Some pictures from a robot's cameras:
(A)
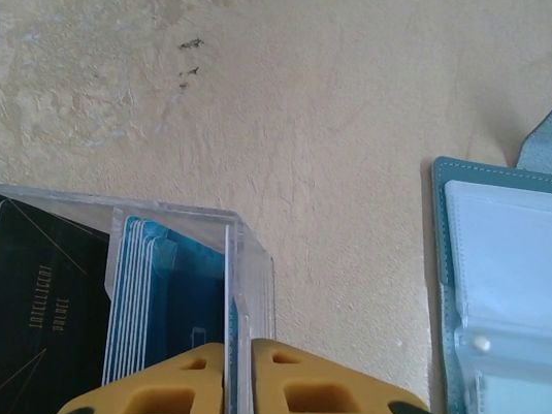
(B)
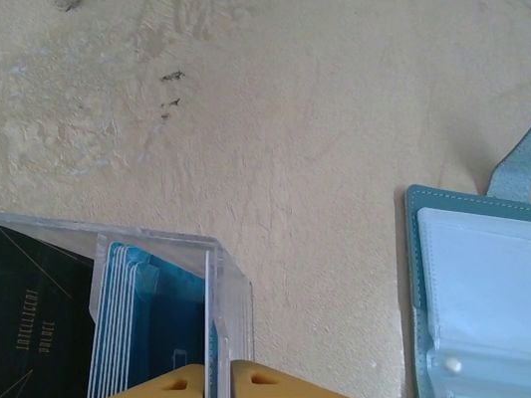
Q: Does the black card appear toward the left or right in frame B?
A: left
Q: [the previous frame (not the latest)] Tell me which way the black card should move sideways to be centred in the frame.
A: right
